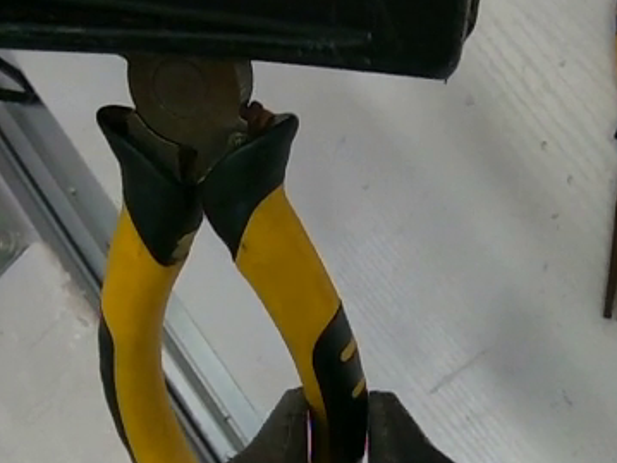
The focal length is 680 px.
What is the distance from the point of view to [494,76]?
0.933 ft

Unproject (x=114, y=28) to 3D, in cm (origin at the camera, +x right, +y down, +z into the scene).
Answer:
(-2.6, -2.8, 9.7)

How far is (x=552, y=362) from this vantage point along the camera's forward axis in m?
0.264

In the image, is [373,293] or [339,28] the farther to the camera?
[373,293]

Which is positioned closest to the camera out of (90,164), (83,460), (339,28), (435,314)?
(339,28)

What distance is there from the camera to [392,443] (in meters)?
0.106

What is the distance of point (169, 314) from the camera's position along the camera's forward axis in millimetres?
334

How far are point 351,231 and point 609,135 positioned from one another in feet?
0.370

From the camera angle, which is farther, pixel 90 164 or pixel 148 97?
pixel 90 164

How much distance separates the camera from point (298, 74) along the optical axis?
0.319m

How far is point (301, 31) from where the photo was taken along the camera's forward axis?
0.305 feet

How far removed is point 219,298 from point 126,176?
214mm

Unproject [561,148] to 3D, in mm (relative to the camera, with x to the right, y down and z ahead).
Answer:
(102, -33, 271)

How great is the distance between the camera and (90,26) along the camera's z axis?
3.84 inches

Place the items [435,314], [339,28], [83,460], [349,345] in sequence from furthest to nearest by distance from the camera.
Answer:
[83,460], [435,314], [349,345], [339,28]

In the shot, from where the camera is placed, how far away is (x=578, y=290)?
26.3cm

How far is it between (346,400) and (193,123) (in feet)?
0.191

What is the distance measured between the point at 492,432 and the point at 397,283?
74mm

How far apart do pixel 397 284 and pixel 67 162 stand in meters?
0.191

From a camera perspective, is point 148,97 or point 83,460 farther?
point 83,460

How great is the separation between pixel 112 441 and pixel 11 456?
66 millimetres

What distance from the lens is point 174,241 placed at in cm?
11.9

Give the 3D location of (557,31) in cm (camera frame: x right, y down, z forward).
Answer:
(10.1, -8.0, 27.7)
